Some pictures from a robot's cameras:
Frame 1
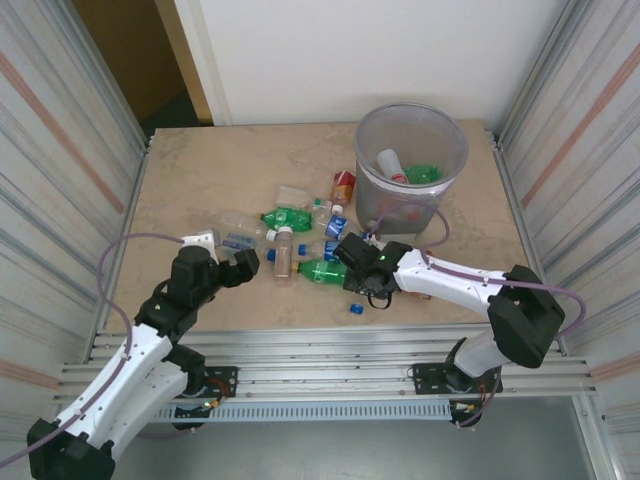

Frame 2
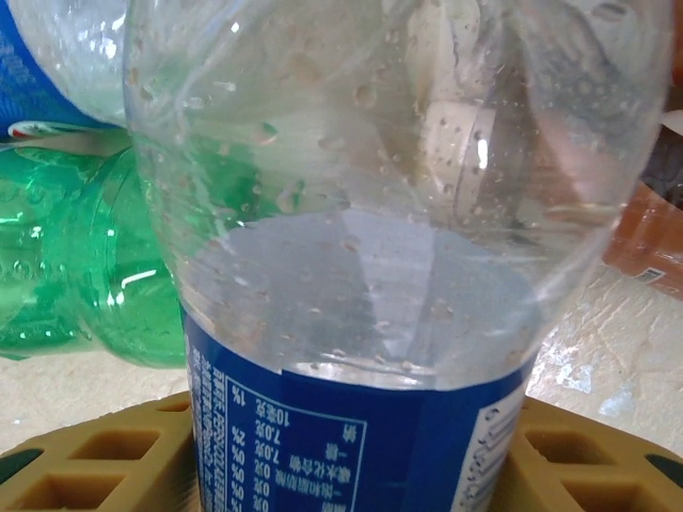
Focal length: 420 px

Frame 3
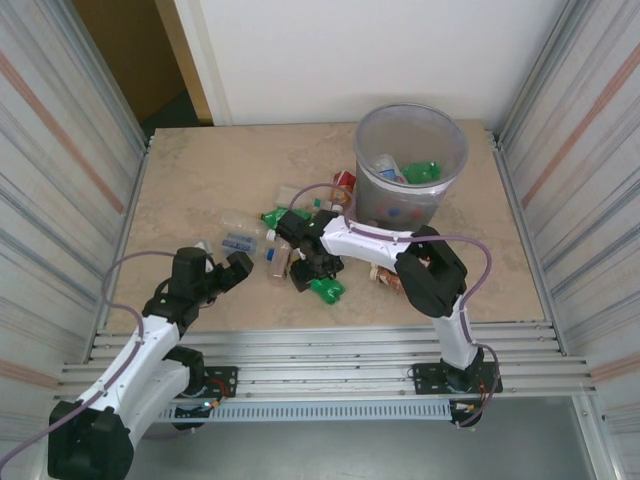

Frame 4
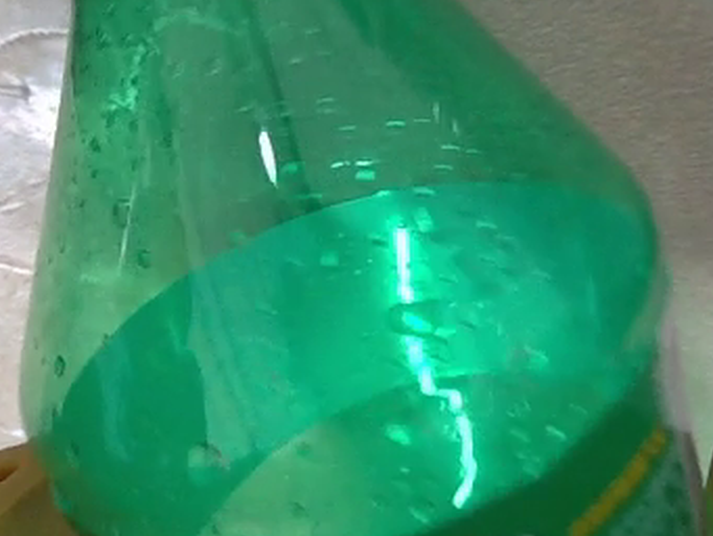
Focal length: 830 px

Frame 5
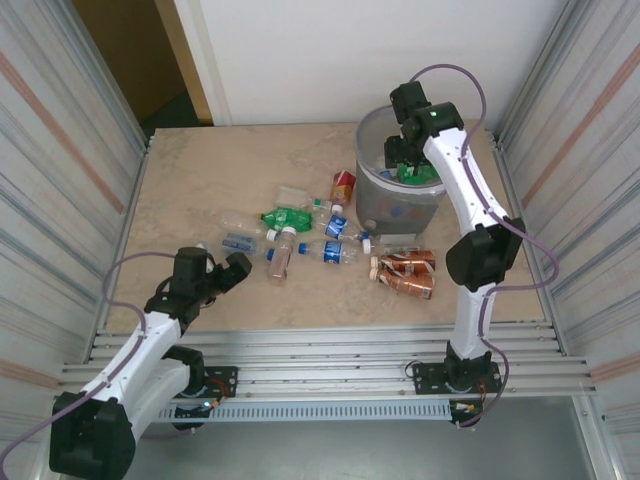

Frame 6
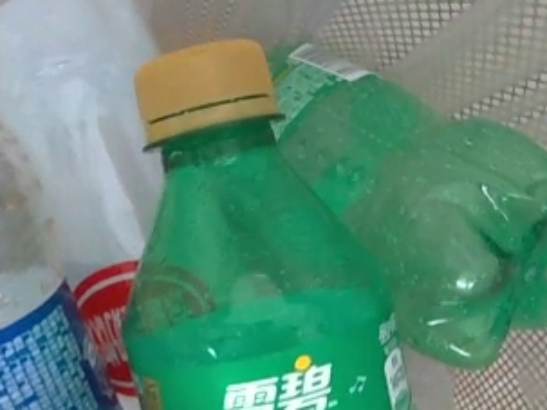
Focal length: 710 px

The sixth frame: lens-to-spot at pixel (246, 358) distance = 5.3 inches.
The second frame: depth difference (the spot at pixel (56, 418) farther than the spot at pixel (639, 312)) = 1.7 inches.
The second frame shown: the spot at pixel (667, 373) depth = 5.3 inches.
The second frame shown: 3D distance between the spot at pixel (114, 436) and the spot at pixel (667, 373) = 6.2 inches.
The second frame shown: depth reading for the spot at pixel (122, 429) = 2.8 inches.
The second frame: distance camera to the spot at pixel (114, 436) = 2.8 inches.
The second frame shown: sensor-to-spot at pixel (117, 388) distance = 6.6 inches.
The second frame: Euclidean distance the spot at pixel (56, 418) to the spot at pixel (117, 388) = 1.4 inches.
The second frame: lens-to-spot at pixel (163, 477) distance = 2.5 inches.
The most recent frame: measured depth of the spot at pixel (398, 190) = 7.1 inches.
